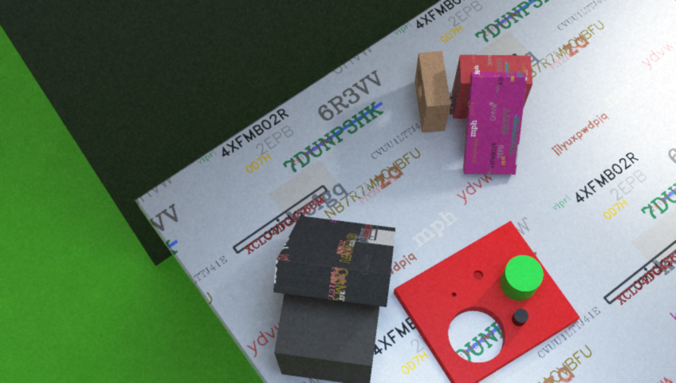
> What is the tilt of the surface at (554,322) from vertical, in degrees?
90
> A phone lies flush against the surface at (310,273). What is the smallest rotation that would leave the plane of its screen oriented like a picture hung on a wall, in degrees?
54
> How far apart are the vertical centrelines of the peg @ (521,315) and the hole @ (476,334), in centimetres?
4.1
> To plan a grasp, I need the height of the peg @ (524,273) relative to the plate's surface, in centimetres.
3.1
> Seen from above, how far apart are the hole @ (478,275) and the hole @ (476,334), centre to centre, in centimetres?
5.6
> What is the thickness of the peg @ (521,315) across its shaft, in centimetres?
1.3
